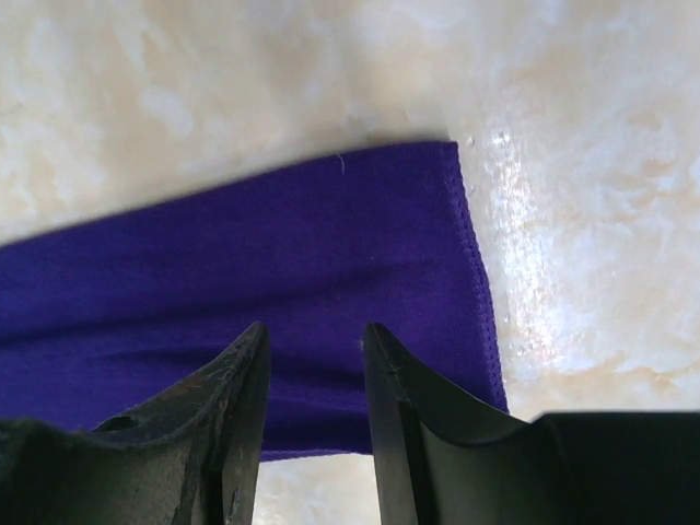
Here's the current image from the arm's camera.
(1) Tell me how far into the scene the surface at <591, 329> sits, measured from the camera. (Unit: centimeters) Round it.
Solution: 20
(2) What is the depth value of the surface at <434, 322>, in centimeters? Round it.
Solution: 21
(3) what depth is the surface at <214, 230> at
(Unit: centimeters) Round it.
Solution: 21
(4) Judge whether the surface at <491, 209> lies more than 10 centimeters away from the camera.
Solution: Yes.
